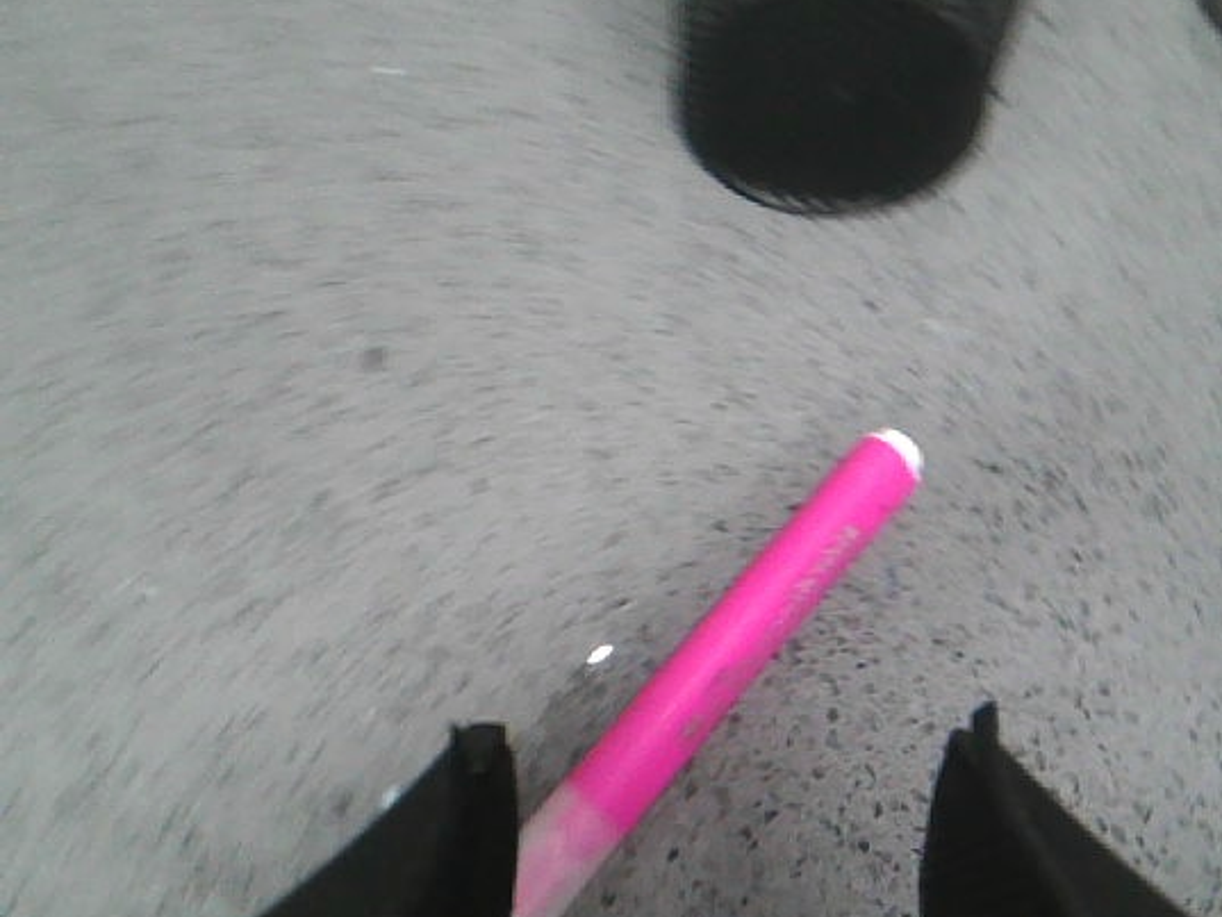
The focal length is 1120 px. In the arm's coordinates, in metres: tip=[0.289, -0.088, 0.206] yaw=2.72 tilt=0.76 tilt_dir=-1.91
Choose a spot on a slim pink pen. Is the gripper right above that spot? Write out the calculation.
Slim pink pen: at (588, 815)
Spot straight below the gripper: (749, 877)
Offset right in the picture ~ -0.028 m
Offset up in the picture ~ 0.009 m
Picture right, in the arm's axes = (cos(yaw), sin(yaw)) = (cos(2.72), sin(2.72)) = (-0.912, 0.409)
Picture up, in the arm's axes = (-sin(yaw), cos(yaw)) = (-0.409, -0.912)
Move = offset right * picture right + offset up * picture up = -0.028 * (-0.912, 0.409) + 0.009 * (-0.409, -0.912) = (0.022, -0.020) m
New position = tip + move = (0.289, -0.088) + (0.022, -0.020) = (0.311, -0.108) m
Length of the move = sqrt(0.022**2 + (-0.020)**2) = 0.030 m
Lined up (within 0.02 m)? 0.030 >= 0.02, so no
